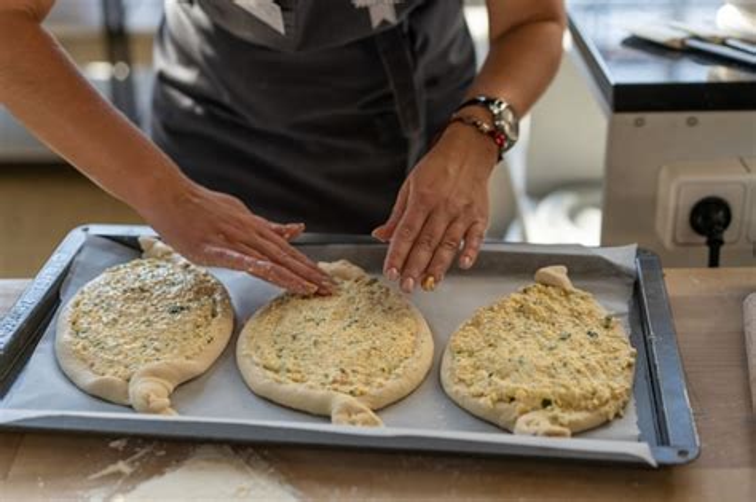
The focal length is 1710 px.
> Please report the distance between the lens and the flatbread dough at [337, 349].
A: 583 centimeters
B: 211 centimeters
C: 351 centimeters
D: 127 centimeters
D: 127 centimeters
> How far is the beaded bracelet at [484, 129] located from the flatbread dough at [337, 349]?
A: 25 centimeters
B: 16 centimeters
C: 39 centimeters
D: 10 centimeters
A: 25 centimeters
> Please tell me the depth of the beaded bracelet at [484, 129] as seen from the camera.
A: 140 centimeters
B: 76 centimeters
A: 140 centimeters
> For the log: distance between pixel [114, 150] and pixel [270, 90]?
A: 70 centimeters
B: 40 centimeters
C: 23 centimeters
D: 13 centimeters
C: 23 centimeters
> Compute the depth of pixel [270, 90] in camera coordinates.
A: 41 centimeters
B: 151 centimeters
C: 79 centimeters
B: 151 centimeters
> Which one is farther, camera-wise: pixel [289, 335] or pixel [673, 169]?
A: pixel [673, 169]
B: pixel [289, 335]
A: pixel [673, 169]
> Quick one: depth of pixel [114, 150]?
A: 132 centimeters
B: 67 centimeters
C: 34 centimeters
A: 132 centimeters
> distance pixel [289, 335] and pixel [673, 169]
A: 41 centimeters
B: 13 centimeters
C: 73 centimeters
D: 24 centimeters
A: 41 centimeters
